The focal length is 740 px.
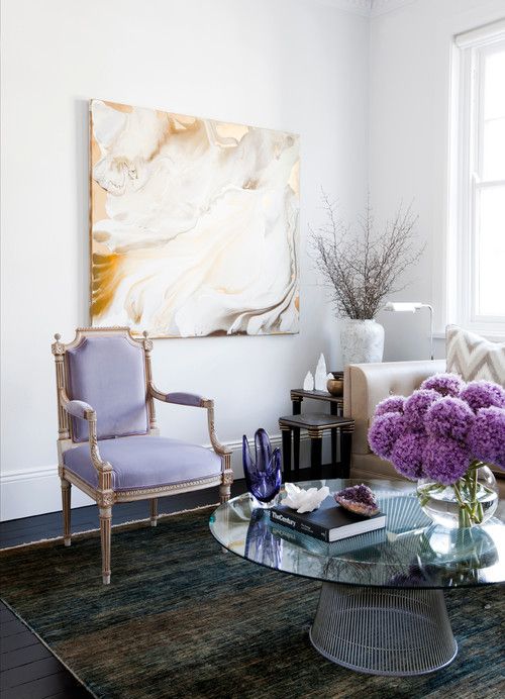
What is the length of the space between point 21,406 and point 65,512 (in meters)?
0.72

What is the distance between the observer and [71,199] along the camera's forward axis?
3.97 metres

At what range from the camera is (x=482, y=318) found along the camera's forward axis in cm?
468

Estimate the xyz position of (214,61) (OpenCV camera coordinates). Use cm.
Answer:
(-23, -173, 446)

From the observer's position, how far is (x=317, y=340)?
5.09 meters

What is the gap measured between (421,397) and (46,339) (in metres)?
2.35

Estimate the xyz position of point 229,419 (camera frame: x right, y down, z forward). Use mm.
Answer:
(-144, 445, 4703)

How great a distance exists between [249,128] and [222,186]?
0.42 m

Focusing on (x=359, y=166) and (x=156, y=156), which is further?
(x=359, y=166)

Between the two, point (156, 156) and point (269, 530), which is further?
point (156, 156)

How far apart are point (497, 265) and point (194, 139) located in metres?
2.01

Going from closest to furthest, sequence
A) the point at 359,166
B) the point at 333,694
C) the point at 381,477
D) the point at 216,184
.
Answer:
the point at 333,694
the point at 381,477
the point at 216,184
the point at 359,166

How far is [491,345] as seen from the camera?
382cm

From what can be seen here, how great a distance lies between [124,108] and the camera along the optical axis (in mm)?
4078

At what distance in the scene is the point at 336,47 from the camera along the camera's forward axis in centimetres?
506

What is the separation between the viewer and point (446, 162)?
473 cm

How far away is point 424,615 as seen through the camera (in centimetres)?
234

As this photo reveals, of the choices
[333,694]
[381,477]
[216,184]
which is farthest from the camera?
[216,184]

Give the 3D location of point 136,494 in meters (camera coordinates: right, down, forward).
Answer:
(-0.48, 0.60, 3.05)

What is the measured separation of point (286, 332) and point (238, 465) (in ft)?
2.99

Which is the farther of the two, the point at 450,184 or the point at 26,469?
the point at 450,184

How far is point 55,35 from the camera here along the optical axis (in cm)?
387

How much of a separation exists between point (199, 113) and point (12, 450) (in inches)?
87.1
